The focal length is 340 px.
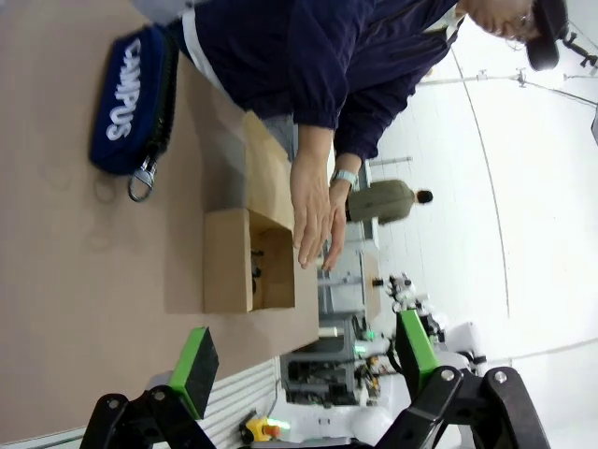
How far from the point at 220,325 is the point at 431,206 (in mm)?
4110

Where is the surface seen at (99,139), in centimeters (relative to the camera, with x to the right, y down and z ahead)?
(-24.2, -10.8, 35.1)

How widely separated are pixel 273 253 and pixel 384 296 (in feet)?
9.969

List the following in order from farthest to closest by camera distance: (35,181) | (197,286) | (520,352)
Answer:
(520,352) → (197,286) → (35,181)

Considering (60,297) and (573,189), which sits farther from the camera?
(573,189)

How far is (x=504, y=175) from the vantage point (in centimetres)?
390.1

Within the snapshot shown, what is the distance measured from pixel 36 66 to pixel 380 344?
313.8cm

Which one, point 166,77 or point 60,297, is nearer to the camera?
point 60,297

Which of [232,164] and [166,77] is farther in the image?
[232,164]

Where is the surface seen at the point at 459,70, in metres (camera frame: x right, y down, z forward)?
(2.225, -2.207, 3.991)

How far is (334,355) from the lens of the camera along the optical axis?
8.422 feet

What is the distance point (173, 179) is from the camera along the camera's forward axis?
1.703 feet

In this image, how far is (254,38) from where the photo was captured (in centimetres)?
66.5

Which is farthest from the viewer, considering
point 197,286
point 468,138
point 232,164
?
point 468,138

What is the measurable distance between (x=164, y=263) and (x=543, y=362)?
4.588 meters

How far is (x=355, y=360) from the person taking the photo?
8.179 feet

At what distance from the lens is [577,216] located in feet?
11.108

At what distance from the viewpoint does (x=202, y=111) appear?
616 mm

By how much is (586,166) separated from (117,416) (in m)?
5.292

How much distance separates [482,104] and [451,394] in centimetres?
515.8

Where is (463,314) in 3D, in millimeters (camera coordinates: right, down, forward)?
(2069, 1074, 3824)

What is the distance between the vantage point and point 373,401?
250.8 centimetres

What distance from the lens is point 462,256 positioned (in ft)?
13.008
